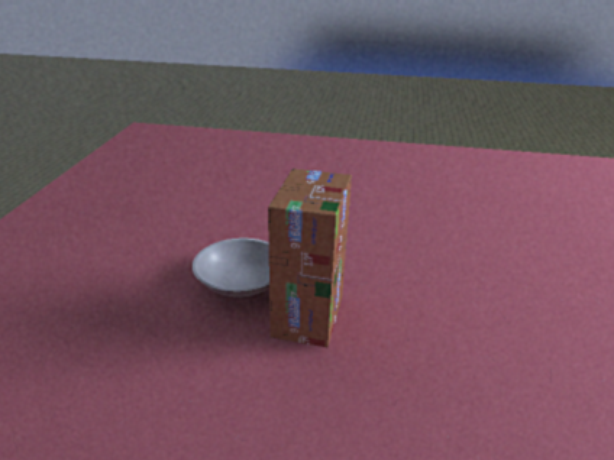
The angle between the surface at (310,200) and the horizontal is 0°.
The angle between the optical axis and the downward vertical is 60°.
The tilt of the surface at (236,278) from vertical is 90°.
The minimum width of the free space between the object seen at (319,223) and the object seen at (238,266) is 0.5 centimetres.
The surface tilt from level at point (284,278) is 90°.
